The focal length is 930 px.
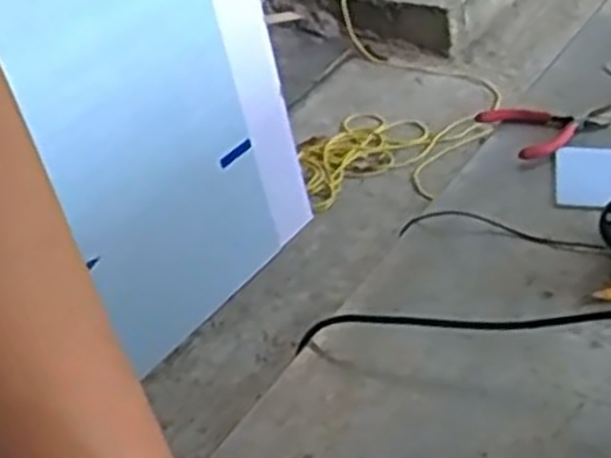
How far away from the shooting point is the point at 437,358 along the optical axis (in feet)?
2.337

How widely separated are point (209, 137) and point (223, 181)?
3.77 inches

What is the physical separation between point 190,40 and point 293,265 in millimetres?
553

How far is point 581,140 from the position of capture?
970 mm

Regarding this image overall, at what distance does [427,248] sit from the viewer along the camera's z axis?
84.7 centimetres

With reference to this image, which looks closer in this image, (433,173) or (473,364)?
(473,364)

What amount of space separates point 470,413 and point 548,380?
7.0cm

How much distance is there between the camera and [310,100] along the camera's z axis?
274.2cm

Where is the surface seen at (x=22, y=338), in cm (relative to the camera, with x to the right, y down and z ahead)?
(-9.3, 3.6, 31.2)

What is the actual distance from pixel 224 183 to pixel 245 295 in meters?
0.277

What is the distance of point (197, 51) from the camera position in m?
1.879

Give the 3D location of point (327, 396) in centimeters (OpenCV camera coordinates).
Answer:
(1.6, 12.5, 68.9)

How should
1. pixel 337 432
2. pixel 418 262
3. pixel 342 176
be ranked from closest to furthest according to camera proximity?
pixel 337 432 < pixel 418 262 < pixel 342 176

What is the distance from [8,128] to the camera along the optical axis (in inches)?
12.36

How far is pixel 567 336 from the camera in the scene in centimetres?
71.5

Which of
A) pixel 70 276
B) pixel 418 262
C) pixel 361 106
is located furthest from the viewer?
pixel 361 106

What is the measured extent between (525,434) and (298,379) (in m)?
0.179

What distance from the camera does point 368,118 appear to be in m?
2.598

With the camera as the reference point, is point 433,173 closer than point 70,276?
No

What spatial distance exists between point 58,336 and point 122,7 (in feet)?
5.177

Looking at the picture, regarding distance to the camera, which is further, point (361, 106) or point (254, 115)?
point (361, 106)

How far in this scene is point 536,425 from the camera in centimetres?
65.0

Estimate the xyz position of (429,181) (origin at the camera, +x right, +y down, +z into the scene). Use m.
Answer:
(0.319, -0.122, 2.397)
